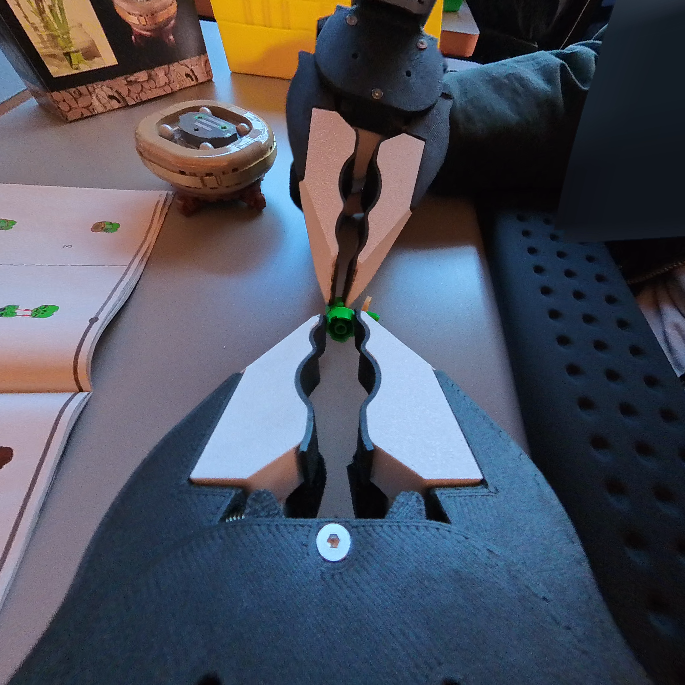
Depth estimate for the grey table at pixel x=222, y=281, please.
0.213m
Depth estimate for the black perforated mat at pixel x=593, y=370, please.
0.175m
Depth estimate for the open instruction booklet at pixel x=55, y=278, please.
0.195m
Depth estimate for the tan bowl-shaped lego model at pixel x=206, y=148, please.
0.210m
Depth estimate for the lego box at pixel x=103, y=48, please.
0.293m
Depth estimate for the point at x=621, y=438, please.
0.155m
